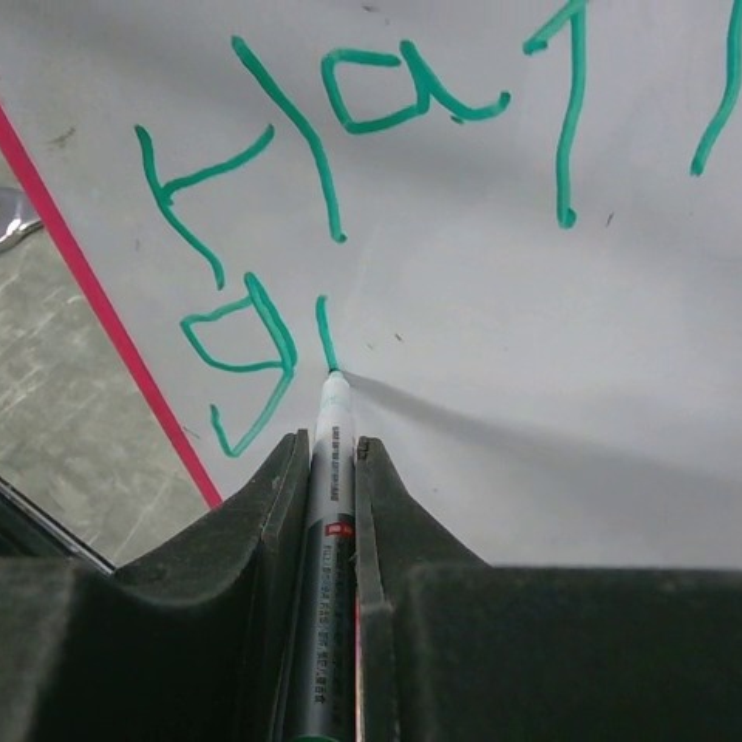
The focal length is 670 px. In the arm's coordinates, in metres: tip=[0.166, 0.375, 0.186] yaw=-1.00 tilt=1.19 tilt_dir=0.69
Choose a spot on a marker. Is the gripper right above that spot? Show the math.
Marker: at (317, 714)
Going straight down, the gripper lands at: (334, 452)
Gap right in the picture: about 0.017 m, after correcting for the viewing angle (in raw pixels, the point is left of the landing spot)
Gap up in the picture: about -0.043 m
Picture right, in the arm's axes = (cos(yaw), sin(yaw)) = (cos(-1.00), sin(-1.00)) = (0.540, -0.841)
Picture up, in the arm's axes = (-sin(yaw), cos(yaw)) = (0.841, 0.540)
Move = gap right * picture right + gap up * picture up = 0.017 * (0.540, -0.841) + (-0.043) * (0.841, 0.540) = (-0.027, -0.038) m
Target = tip + move = (0.166, 0.375) + (-0.027, -0.038) = (0.139, 0.337) m
Length of the move = sqrt((-0.027)^2 + (-0.038)^2) = 0.047 m
Lined up (within 0.02 m)? 0.047 >= 0.02, so no
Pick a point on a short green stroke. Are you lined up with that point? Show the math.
Short green stroke: at (258, 300)
Going straight down, the gripper lands at: (334, 452)
Gap right in the picture: about -0.028 m
Gap up in the picture: about 0.047 m
Picture right, in the arm's axes = (cos(yaw), sin(yaw)) = (cos(-1.00), sin(-1.00)) = (0.540, -0.841)
Picture up, in the arm's axes = (-sin(yaw), cos(yaw)) = (0.841, 0.540)
Move = gap right * picture right + gap up * picture up = -0.028 * (0.540, -0.841) + 0.047 * (0.841, 0.540) = (0.024, 0.049) m
Target = tip + move = (0.166, 0.375) + (0.024, 0.049) = (0.190, 0.424) m
Length of the move = sqrt(0.024^2 + 0.049^2) = 0.055 m
Lined up (within 0.02 m)? 0.055 >= 0.02, so no
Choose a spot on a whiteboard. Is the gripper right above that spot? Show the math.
Whiteboard: at (673, 356)
Going straight down, the gripper lands at: (334, 452)
Gap right in the picture: about 0.080 m
Gap up in the picture: about 0.030 m
Picture right, in the arm's axes = (cos(yaw), sin(yaw)) = (cos(-1.00), sin(-1.00)) = (0.540, -0.841)
Picture up, in the arm's axes = (-sin(yaw), cos(yaw)) = (0.841, 0.540)
Move = gap right * picture right + gap up * picture up = 0.080 * (0.540, -0.841) + 0.030 * (0.841, 0.540) = (0.068, -0.051) m
Target = tip + move = (0.166, 0.375) + (0.068, -0.051) = (0.234, 0.324) m
Length of the move = sqrt(0.068^2 + (-0.051)^2) = 0.085 m
Lined up (within 0.02 m)? 0.085 >= 0.02, so no
